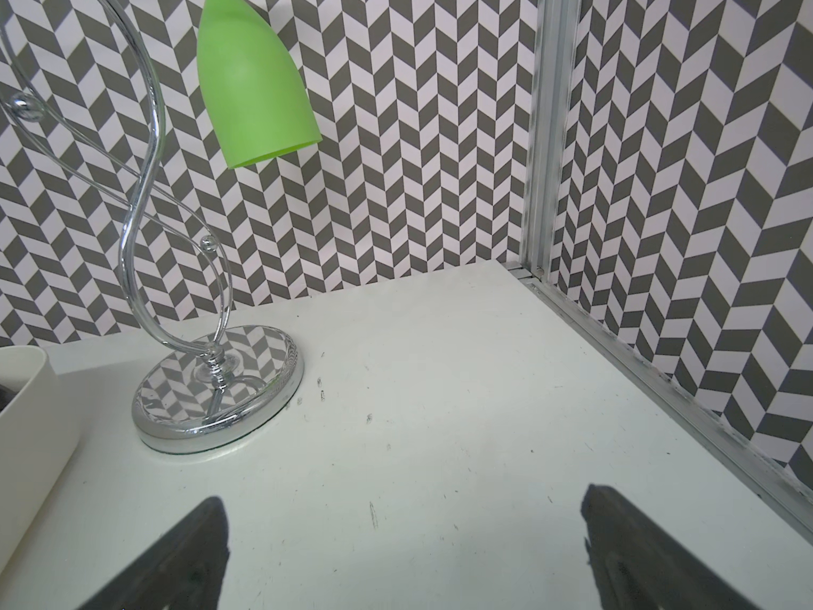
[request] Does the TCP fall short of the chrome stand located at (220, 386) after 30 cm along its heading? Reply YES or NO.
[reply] NO
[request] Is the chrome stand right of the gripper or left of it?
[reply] Left
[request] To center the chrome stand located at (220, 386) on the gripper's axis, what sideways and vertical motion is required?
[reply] 13.9 cm left, 11.9 cm down
